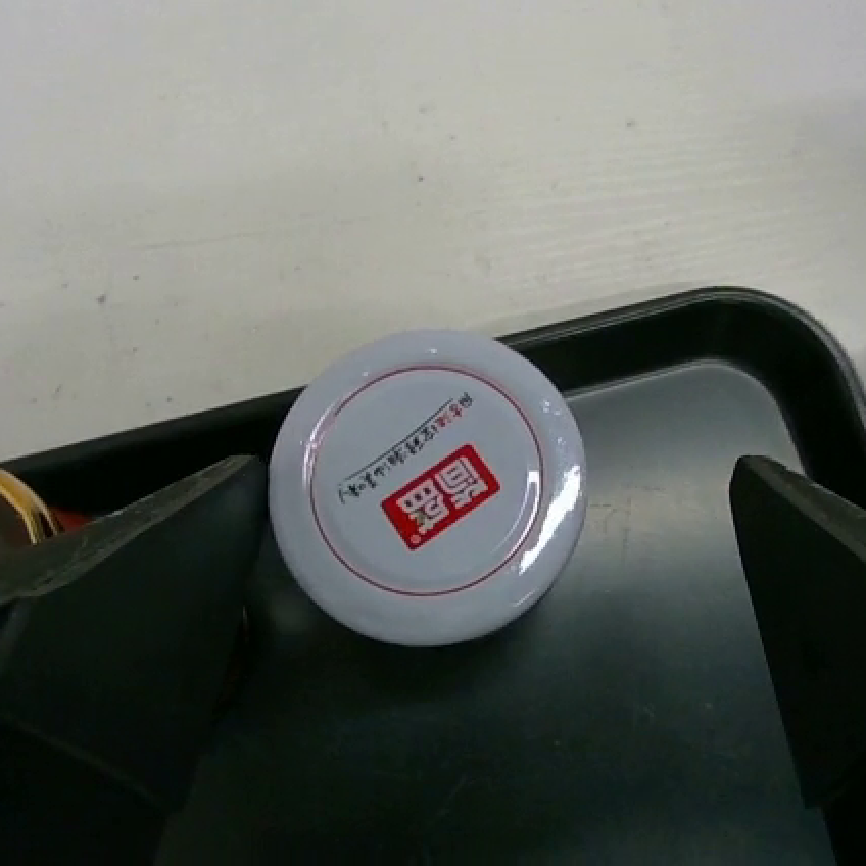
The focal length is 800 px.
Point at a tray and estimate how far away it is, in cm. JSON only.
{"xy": [701, 307], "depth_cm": 24.4}
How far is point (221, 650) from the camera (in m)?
0.13
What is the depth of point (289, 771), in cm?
22.1
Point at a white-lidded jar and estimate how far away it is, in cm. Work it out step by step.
Pixel: (425, 489)
Endpoints: (270, 488), (585, 488)
Size in pixels = 585 - 270 = 315 px
True size ~ 6.0 cm
Depth = focal length * true size / size in pixels = 800 * 6.0 / 315 = 15.2 cm
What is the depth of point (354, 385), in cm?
15.7
